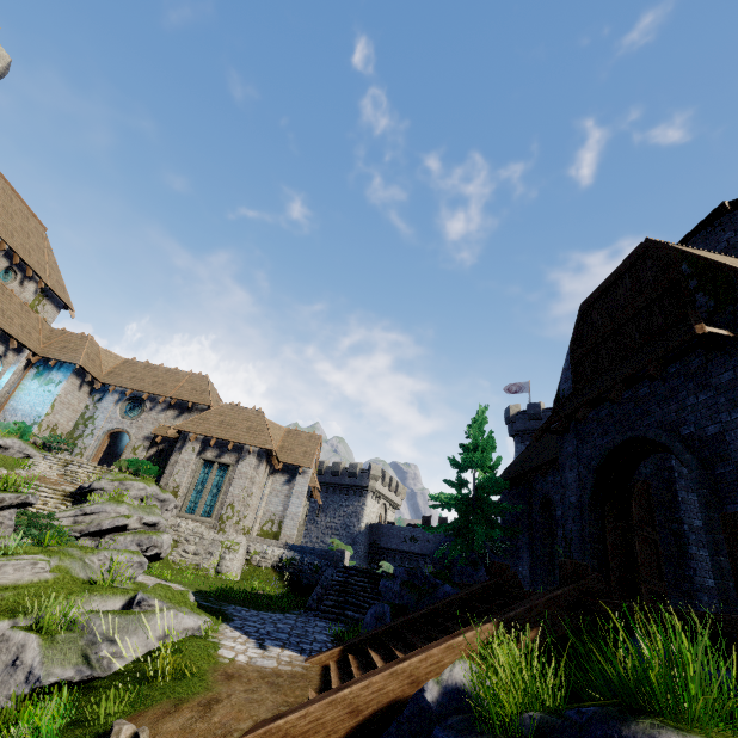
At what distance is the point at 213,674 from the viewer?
648 cm

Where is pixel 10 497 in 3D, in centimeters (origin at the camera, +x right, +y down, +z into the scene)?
(-1055, 380, 1108)

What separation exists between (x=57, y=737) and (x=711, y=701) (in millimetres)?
7600

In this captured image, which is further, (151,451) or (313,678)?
(151,451)

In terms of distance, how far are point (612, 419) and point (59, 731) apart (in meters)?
12.5

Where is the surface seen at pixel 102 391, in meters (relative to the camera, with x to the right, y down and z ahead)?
(-20.88, 1.80, 29.65)

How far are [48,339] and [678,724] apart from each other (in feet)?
122

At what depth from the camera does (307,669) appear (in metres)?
7.29

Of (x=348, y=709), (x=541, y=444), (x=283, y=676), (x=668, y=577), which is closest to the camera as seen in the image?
(x=348, y=709)

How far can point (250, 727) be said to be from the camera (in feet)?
16.7

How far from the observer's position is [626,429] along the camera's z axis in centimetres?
960

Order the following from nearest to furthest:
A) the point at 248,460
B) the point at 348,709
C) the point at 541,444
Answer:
the point at 348,709
the point at 541,444
the point at 248,460

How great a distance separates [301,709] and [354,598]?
11.6m

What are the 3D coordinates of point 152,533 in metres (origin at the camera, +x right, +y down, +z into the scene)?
(-9.92, 7.55, 17.30)

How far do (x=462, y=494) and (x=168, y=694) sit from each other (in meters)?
15.8

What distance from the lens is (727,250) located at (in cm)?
1182

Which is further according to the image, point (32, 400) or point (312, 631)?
point (32, 400)

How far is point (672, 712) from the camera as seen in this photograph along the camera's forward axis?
2992 mm

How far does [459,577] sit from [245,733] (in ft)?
50.4

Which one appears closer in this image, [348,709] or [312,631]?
[348,709]

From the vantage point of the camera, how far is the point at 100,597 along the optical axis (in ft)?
26.8

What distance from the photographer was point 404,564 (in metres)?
42.6

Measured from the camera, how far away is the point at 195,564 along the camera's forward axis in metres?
22.0
